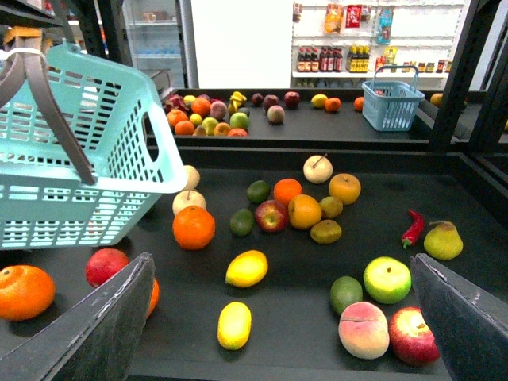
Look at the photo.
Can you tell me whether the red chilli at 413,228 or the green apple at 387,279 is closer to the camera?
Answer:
The green apple, by the look of it.
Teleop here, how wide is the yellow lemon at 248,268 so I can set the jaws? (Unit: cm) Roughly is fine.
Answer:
Maybe 9 centimetres.
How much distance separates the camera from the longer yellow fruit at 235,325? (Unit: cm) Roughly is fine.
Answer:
It's about 51 centimetres away.
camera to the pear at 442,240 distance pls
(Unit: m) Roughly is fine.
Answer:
Around 0.66 metres.
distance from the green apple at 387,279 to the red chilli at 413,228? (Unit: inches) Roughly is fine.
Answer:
About 10 inches.
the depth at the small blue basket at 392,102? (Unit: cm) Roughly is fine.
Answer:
Roughly 131 centimetres.
